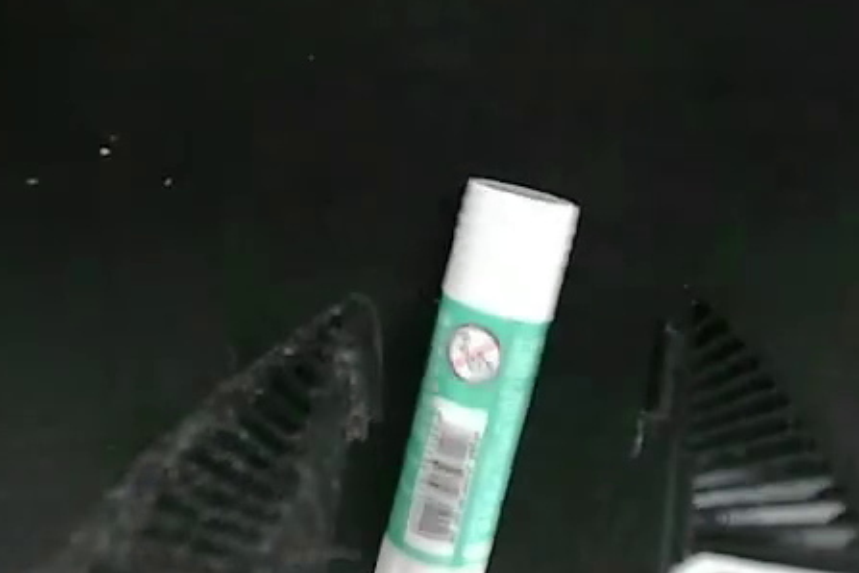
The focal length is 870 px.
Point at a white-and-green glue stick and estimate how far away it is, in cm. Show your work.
Pixel: (481, 425)
Endpoints: (417, 398), (522, 424)
Span in pixels = sqrt((522 - 417)^2 + (424 - 398)^2) = 108 px
Actual span: about 2.0 cm
Depth = focal length * actual span / span in pixels = 870 * 2.0 / 108 = 16.1 cm
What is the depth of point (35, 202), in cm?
14.4
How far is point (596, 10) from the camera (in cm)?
16.6
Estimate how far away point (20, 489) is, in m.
0.153
